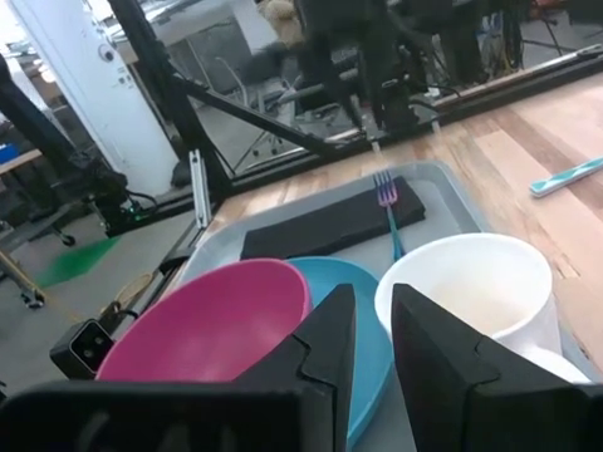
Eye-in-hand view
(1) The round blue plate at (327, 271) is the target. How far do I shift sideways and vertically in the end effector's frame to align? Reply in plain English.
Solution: Move the gripper 16 mm to the left and 120 mm down.
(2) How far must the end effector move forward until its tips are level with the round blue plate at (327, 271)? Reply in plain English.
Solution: Looks like 253 mm.
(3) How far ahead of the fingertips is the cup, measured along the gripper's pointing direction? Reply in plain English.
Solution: Something like 118 mm.
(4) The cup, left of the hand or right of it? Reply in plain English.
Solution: Right, that's it.
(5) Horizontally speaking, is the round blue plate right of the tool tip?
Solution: Nope.
